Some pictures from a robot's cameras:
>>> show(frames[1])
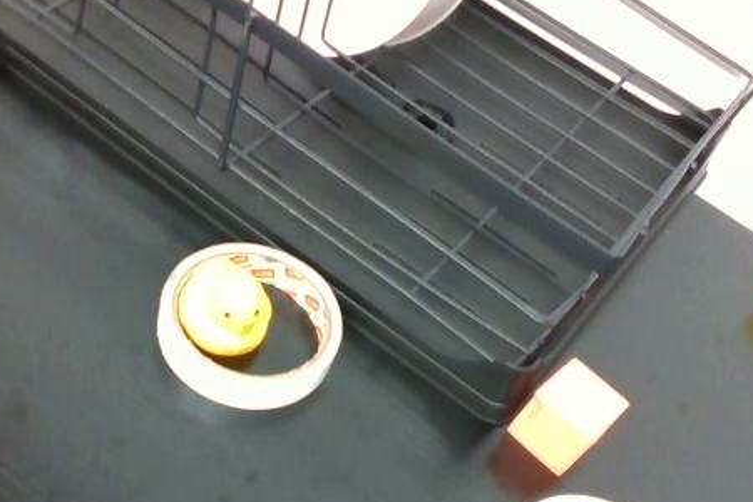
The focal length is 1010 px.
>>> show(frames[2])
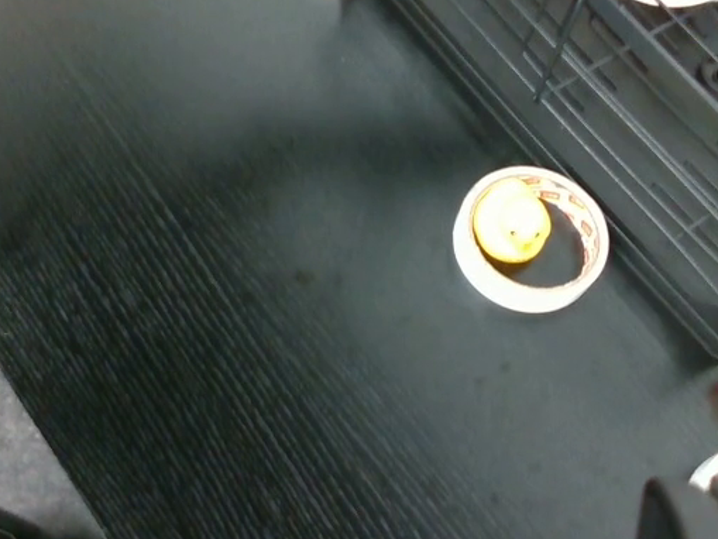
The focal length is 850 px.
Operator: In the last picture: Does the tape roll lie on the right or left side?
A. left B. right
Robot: B. right
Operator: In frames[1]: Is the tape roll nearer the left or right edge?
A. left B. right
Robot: A. left
